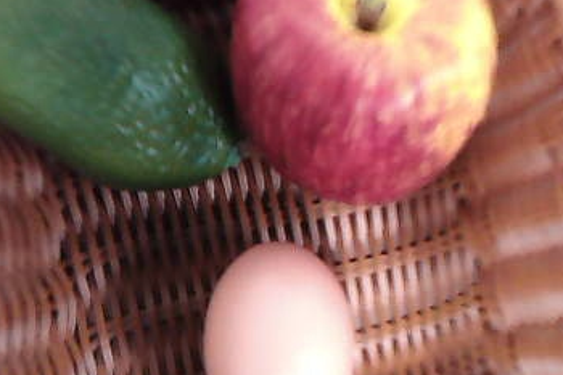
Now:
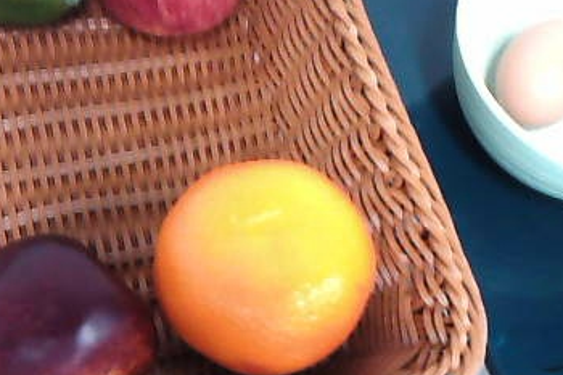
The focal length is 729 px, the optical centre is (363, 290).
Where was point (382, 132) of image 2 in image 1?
out of view
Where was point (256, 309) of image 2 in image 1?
out of view
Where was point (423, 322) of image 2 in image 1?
out of view
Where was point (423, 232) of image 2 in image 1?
out of view
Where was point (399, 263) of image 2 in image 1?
out of view
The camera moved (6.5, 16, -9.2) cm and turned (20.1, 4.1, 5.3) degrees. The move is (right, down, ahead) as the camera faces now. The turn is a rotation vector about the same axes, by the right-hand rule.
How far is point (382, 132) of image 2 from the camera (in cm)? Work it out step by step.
Same point in image 1: out of view, so can't triangulate
Depth ≈ 27.7 cm
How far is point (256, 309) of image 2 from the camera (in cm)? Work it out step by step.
Same point in image 1: out of view, so can't triangulate
Depth ≈ 23.2 cm
